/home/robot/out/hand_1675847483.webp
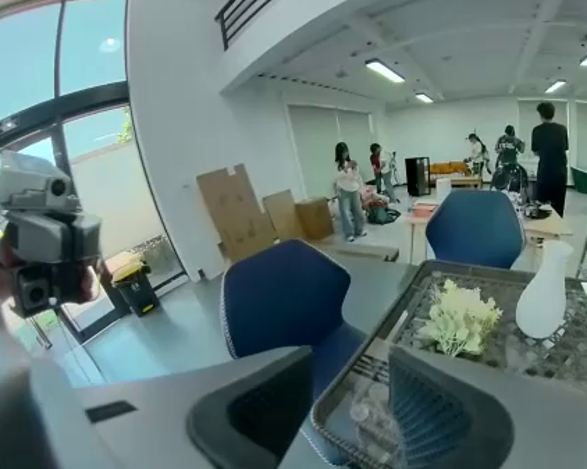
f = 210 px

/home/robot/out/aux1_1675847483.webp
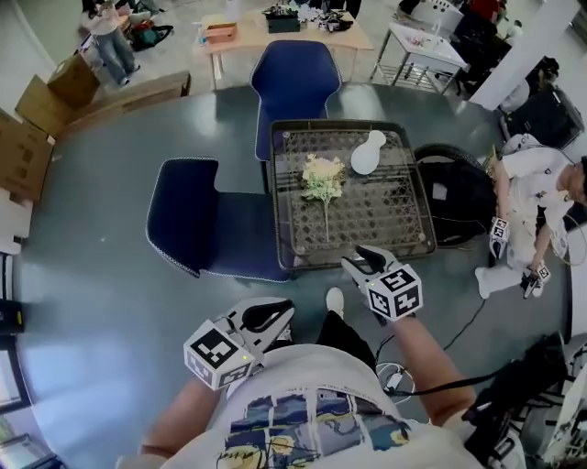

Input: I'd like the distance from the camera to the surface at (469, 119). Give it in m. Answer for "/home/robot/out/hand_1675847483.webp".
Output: approx. 3.88 m
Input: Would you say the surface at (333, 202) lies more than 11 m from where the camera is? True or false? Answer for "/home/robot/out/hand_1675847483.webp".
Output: false
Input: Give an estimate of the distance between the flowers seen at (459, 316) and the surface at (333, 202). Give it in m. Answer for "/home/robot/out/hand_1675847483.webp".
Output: approx. 4.24 m
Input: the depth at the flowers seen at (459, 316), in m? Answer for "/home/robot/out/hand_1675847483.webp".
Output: approx. 0.29 m
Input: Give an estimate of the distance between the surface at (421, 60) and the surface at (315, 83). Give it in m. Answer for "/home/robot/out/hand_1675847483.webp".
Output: approx. 2.03 m
